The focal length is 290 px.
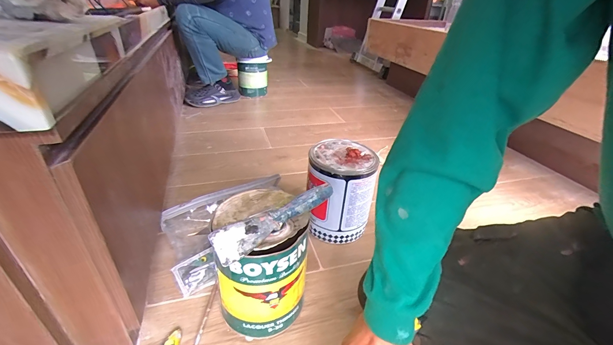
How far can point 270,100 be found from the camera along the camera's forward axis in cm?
162.7

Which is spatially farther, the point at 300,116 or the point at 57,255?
the point at 300,116

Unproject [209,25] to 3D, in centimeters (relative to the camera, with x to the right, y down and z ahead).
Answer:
(-41.0, -62.2, 122.2)

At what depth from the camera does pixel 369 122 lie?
1.377 meters

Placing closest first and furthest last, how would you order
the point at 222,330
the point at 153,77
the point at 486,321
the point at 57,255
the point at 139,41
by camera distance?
the point at 57,255
the point at 486,321
the point at 222,330
the point at 139,41
the point at 153,77

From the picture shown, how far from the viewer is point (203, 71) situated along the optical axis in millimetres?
1358

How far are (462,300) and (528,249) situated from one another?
0.355 feet

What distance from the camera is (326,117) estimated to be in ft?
4.845

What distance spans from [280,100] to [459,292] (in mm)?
1415

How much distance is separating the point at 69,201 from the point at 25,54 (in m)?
0.155

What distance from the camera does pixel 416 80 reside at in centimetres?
236.3

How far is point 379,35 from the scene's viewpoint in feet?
5.899

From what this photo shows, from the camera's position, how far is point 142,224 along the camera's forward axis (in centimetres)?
65.6

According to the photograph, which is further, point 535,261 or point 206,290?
point 206,290

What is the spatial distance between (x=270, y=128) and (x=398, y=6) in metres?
1.574

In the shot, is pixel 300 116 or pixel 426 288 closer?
pixel 426 288

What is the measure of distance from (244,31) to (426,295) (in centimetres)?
142.0

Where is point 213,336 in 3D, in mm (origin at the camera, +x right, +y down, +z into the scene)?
(-164, 287, 508)

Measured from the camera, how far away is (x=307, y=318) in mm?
544

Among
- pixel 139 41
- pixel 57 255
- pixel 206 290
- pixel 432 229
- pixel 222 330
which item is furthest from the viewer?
pixel 139 41

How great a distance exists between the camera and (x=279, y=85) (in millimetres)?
1818

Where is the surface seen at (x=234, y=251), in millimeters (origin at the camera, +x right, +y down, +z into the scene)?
(-100, 110, 402)

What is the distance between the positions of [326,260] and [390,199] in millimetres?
400
